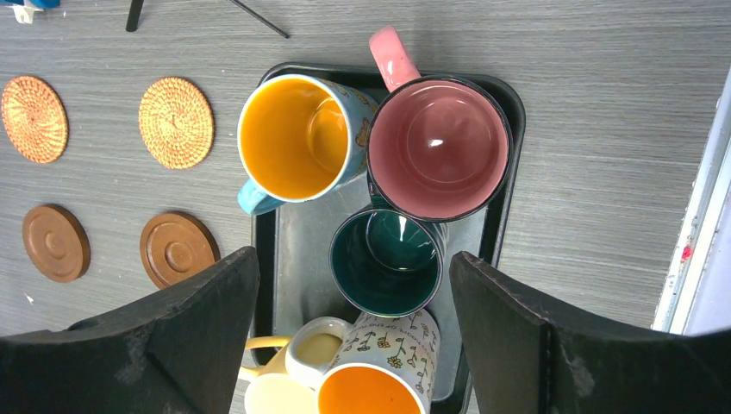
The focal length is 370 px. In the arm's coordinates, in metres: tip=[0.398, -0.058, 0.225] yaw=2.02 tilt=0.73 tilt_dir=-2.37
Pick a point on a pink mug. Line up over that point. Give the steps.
Pink mug: at (440, 142)
Where the gripper would land: (395, 213)
Gap right in the image: about 0.020 m
Gap up in the image: about 0.044 m
Image right, in the arm's axes = (cos(yaw), sin(yaw)) = (cos(2.02), sin(2.02)) = (-0.434, 0.901)
Image up, in the arm's axes = (-sin(yaw), cos(yaw)) = (-0.901, -0.434)
Move = gap right * image right + gap up * image up = 0.020 * (-0.434, 0.901) + 0.044 * (-0.901, -0.434) = (-0.048, -0.001) m
New position = tip + move = (0.398, -0.058) + (-0.048, -0.001) = (0.350, -0.059) m
Length of the move = sqrt((-0.048)^2 + (-0.001)^2) = 0.048 m
Lined up to begin with (within 0.02 m)? 0.048 >= 0.02, so no
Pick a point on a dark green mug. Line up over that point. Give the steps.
Dark green mug: at (387, 246)
Where the gripper would land: (395, 213)
Gap right in the image: about -0.027 m
Gap up in the image: about -0.057 m
Image right, in the arm's axes = (cos(yaw), sin(yaw)) = (cos(2.02), sin(2.02)) = (-0.434, 0.901)
Image up, in the arm's axes = (-sin(yaw), cos(yaw)) = (-0.901, -0.434)
Move = gap right * image right + gap up * image up = -0.027 * (-0.434, 0.901) + (-0.057) * (-0.901, -0.434) = (0.063, 0.000) m
New position = tip + move = (0.398, -0.058) + (0.063, 0.000) = (0.461, -0.058) m
Length of the move = sqrt(0.063^2 + 0.000^2) = 0.063 m
Lined up to begin with (within 0.02 m)? 0.063 >= 0.02, so no
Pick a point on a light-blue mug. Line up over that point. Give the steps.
Light-blue mug: at (305, 118)
Where the gripper would land: (395, 213)
Gap right in the image: about -0.099 m
Gap up in the image: about 0.064 m
Image right, in the arm's axes = (cos(yaw), sin(yaw)) = (cos(2.02), sin(2.02)) = (-0.434, 0.901)
Image up, in the arm's axes = (-sin(yaw), cos(yaw)) = (-0.901, -0.434)
Move = gap right * image right + gap up * image up = -0.099 * (-0.434, 0.901) + 0.064 * (-0.901, -0.434) = (-0.015, -0.117) m
New position = tip + move = (0.398, -0.058) + (-0.015, -0.117) = (0.383, -0.175) m
Length of the move = sqrt((-0.015)^2 + (-0.117)^2) = 0.118 m
Lined up to begin with (within 0.02 m)? 0.118 >= 0.02, so no
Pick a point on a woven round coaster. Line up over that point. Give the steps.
Woven round coaster: at (176, 116)
Where the gripper would land: (395, 213)
Gap right in the image: about -0.263 m
Gap up in the image: about 0.070 m
Image right, in the arm's axes = (cos(yaw), sin(yaw)) = (cos(2.02), sin(2.02)) = (-0.434, 0.901)
Image up, in the arm's axes = (-sin(yaw), cos(yaw)) = (-0.901, -0.434)
Move = gap right * image right + gap up * image up = -0.263 * (-0.434, 0.901) + 0.070 * (-0.901, -0.434) = (0.051, -0.267) m
New position = tip + move = (0.398, -0.058) + (0.051, -0.267) = (0.449, -0.325) m
Length of the move = sqrt(0.051^2 + (-0.267)^2) = 0.272 m
Lined up to begin with (within 0.02 m)? 0.272 >= 0.02, so no
